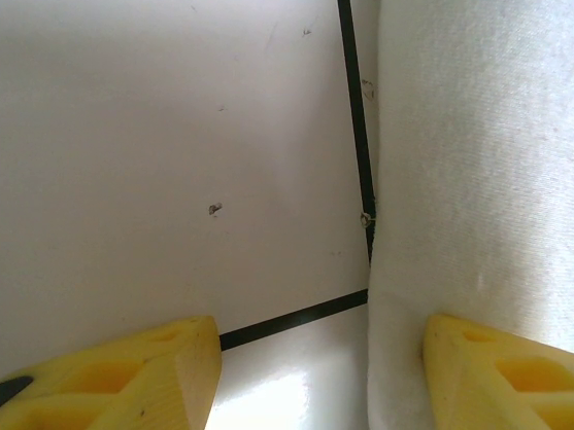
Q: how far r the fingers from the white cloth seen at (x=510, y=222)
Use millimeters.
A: ~49 millimeters
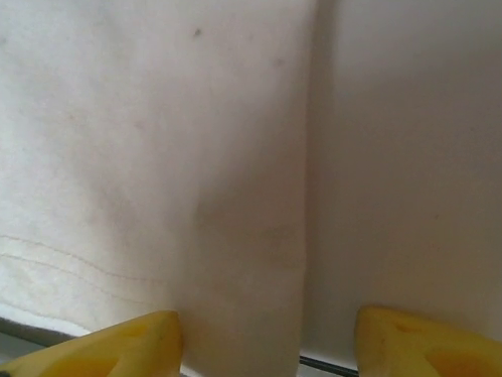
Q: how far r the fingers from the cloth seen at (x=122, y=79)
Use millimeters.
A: ~66 millimeters
